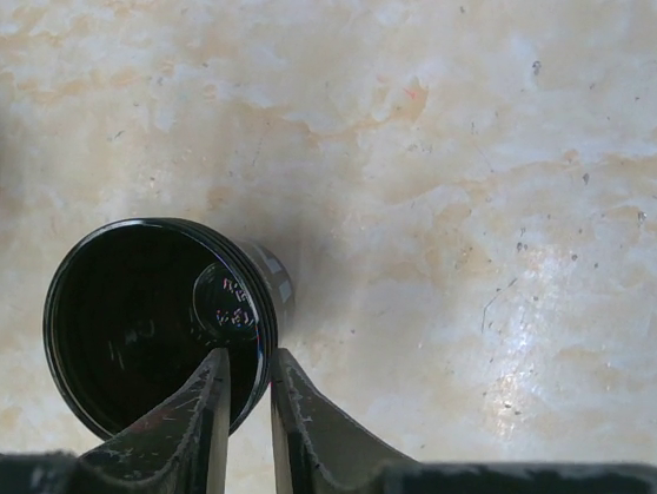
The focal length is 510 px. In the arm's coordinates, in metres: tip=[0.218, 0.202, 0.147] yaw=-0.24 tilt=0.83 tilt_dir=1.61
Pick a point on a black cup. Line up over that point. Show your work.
Black cup: pixel (165, 291)
Spot straight below the gripper: (326, 306)
Gap right in the picture ≈ -0.068 m
Gap up in the picture ≈ 0.010 m
Picture right, in the arm's axes = (cos(yaw), sin(yaw)) = (cos(-0.24), sin(-0.24)) = (0.971, -0.238)
Picture up, in the arm's axes = (-sin(yaw), cos(yaw)) = (0.238, 0.971)
Move = gap right × picture right + gap up × picture up = -0.068 × (0.971, -0.238) + 0.010 × (0.238, 0.971) = (-0.064, 0.026) m
New position = tip + move = (0.218, 0.202) + (-0.064, 0.026) = (0.154, 0.228) m
Length of the move = √((-0.064)² + 0.026²) = 0.069 m
Lined up before moving (within 0.02 m)? 0.069 ≥ 0.02, so no
